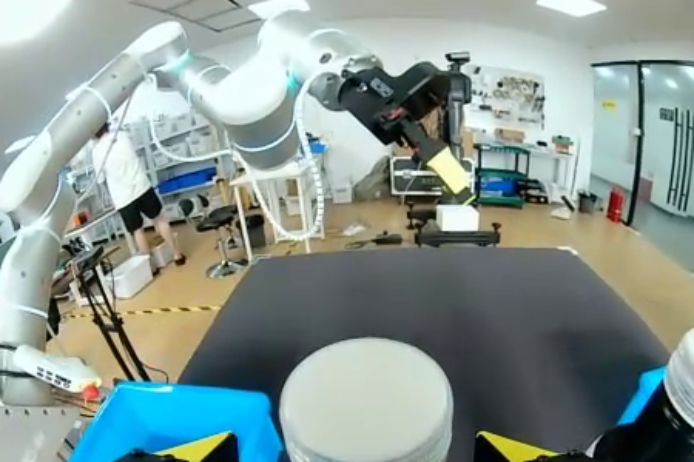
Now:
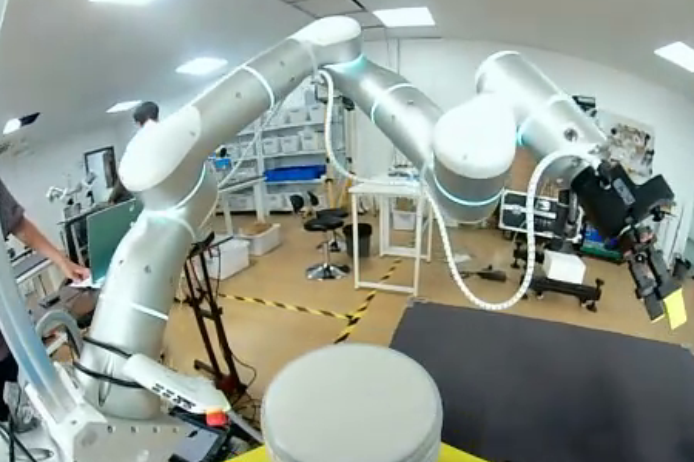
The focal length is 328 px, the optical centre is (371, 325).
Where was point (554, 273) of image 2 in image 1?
[447, 225]
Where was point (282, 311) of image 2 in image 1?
[187, 314]
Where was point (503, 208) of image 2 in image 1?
[393, 175]
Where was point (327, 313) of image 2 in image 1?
hidden
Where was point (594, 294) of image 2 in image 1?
[493, 238]
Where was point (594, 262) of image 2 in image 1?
[493, 210]
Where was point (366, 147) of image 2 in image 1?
hidden
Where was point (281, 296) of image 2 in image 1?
[185, 300]
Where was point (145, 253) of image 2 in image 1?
[21, 261]
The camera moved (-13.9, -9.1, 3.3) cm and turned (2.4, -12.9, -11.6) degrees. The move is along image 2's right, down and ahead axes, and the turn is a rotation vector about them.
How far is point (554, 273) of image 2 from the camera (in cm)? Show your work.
Match in image 1: (447, 225)
Lens distortion: too large to triangulate
Depth ≈ 215.1 cm
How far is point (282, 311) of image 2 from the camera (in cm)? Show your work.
Match in image 1: (187, 314)
Lens distortion: too large to triangulate
Depth ≈ 208.6 cm
